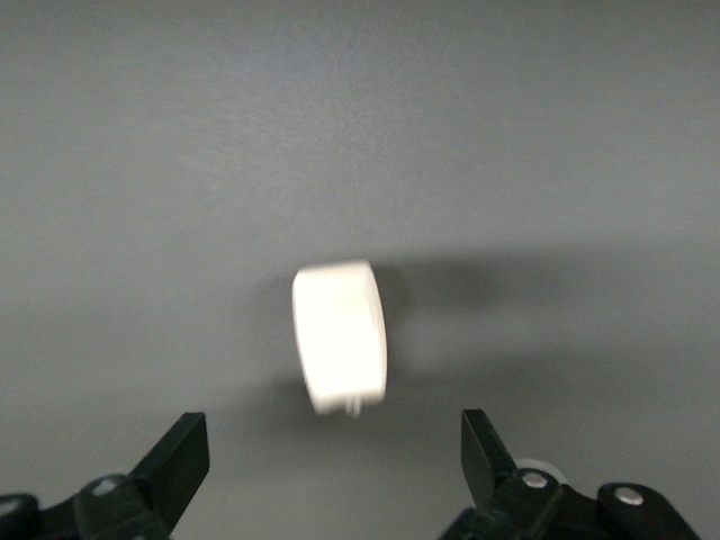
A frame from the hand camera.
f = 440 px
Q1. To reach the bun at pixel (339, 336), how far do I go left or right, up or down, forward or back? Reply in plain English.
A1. 0.0 cm to the right, 3.5 cm up and 2.0 cm forward, relative to the hand.

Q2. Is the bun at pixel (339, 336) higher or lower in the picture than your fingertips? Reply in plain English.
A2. The bun at pixel (339, 336) is higher in the picture.

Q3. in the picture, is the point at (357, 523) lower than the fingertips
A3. Yes.

